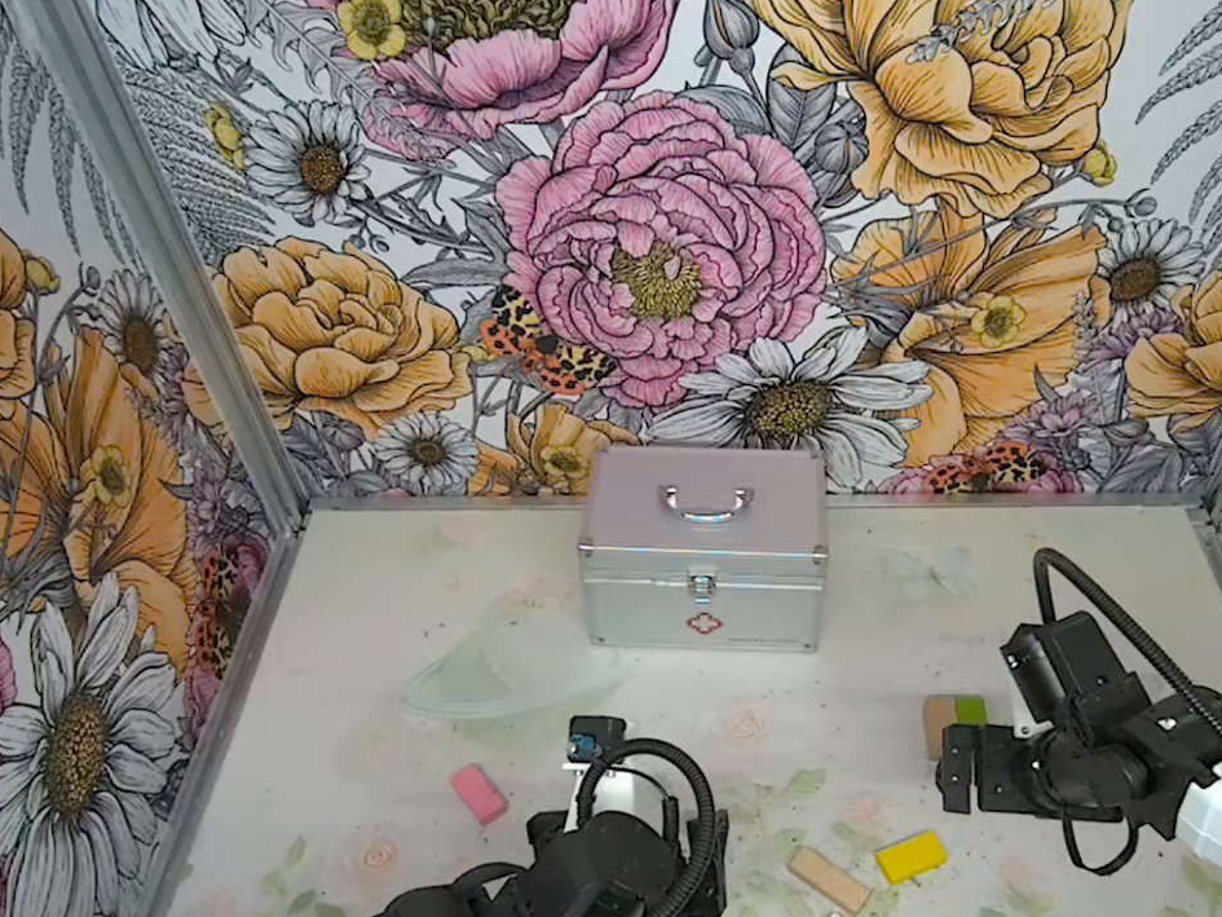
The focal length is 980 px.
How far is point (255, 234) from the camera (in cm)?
99.8
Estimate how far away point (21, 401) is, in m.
0.800
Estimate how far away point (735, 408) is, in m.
1.163
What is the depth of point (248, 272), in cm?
102.8
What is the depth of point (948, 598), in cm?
116.2
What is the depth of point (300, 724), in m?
1.041
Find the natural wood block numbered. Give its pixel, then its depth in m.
(837, 884), 0.913 m
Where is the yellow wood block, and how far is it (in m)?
(920, 856), 0.936 m
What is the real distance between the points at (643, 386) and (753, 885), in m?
0.573
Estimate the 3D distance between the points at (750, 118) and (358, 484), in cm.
67.5
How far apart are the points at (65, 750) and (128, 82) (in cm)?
59.7
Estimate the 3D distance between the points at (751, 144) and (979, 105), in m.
0.213
